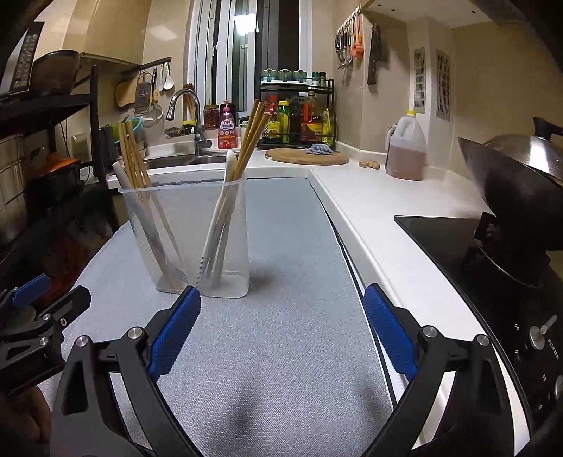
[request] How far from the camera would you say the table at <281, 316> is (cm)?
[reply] 24.4 centimeters from the camera.
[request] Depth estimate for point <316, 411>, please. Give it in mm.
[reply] Around 140 millimeters.
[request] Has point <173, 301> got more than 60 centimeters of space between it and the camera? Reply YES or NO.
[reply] NO.
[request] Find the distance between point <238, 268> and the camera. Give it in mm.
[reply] 259 millimeters from the camera.
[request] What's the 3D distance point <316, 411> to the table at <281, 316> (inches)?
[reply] 4.8 inches
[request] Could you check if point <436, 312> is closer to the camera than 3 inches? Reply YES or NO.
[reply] NO.
